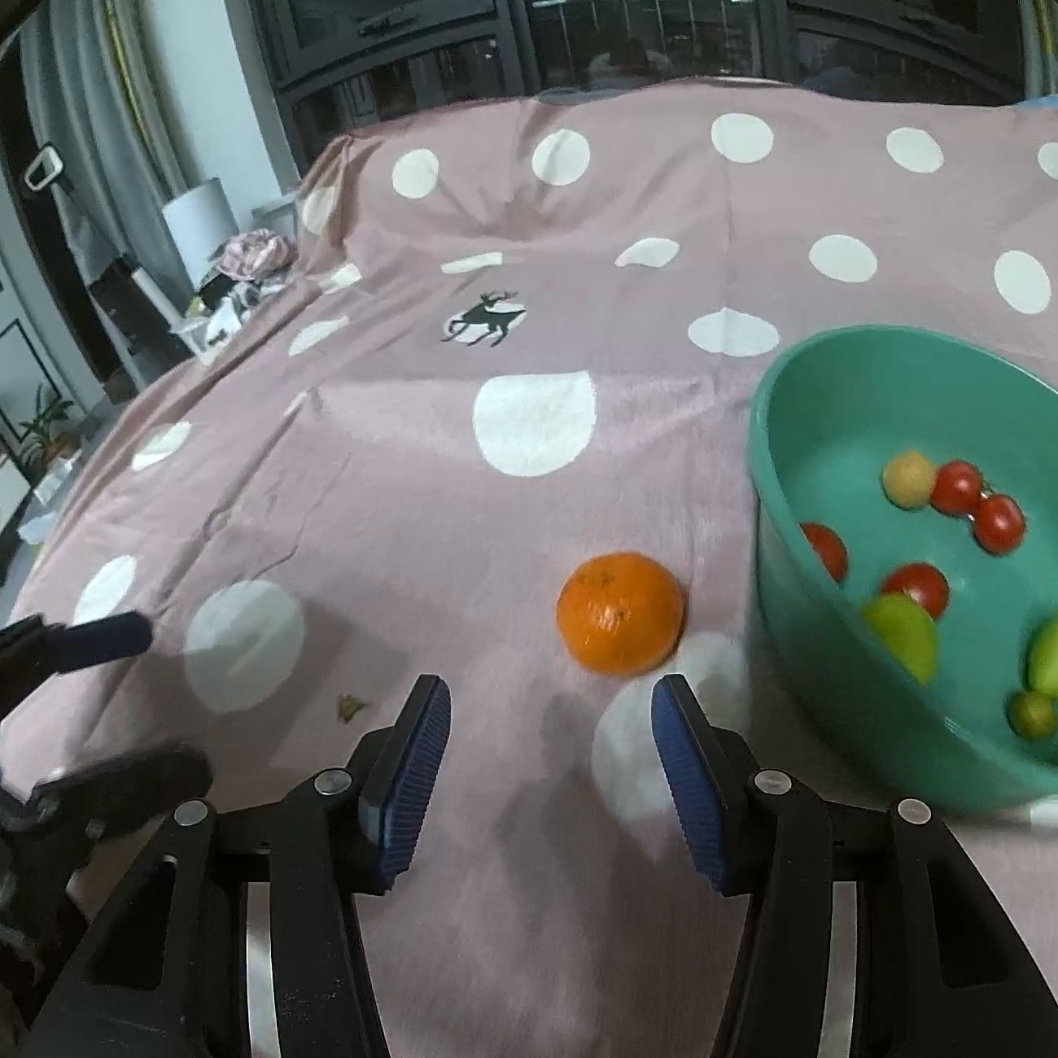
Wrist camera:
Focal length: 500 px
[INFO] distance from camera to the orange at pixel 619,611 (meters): 0.157
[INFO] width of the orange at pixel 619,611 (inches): 1.7
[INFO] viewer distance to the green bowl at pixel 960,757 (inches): 3.0
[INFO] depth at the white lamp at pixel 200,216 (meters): 0.735
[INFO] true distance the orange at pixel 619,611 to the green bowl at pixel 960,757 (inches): 4.3
